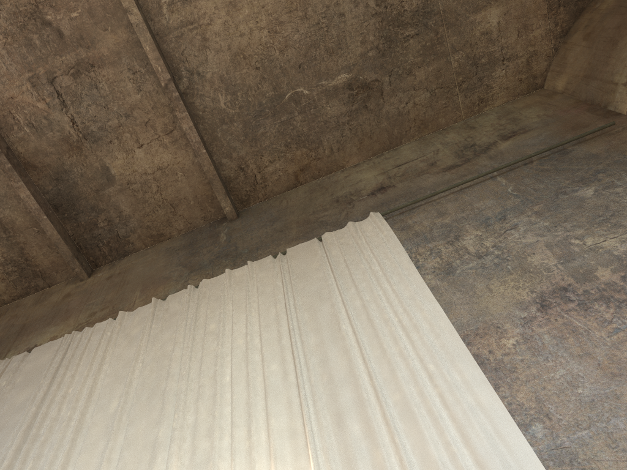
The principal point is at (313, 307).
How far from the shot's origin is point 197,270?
29.6 ft

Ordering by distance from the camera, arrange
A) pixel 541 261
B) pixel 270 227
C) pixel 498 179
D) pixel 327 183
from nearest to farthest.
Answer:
pixel 541 261 → pixel 498 179 → pixel 270 227 → pixel 327 183

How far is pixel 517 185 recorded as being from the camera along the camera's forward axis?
24.5 ft

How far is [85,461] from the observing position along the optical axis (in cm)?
557

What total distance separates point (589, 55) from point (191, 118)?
22.4ft

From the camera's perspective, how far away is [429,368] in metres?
4.89

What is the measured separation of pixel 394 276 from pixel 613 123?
4.26 m

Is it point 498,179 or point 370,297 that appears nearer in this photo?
point 370,297

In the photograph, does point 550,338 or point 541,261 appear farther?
point 541,261

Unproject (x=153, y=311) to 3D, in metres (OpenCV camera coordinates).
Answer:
(-2.35, 0.05, 7.90)

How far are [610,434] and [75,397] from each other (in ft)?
19.1

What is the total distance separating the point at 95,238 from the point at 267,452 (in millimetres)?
7442

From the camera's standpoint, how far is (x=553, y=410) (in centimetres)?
425

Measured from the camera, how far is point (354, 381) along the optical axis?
5.10m

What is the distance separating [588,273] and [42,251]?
964cm

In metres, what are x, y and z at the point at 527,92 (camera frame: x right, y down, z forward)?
(4.05, -4.08, 10.19)

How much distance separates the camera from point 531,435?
414 centimetres

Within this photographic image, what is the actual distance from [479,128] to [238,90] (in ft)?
14.3

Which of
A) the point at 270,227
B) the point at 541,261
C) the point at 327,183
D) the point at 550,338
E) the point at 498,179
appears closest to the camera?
the point at 550,338

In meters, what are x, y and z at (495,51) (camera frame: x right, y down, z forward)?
(3.30, -4.65, 9.74)

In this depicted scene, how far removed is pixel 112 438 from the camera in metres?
5.71

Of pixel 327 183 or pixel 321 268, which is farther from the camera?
pixel 327 183

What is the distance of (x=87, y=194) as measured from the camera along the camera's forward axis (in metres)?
10.1
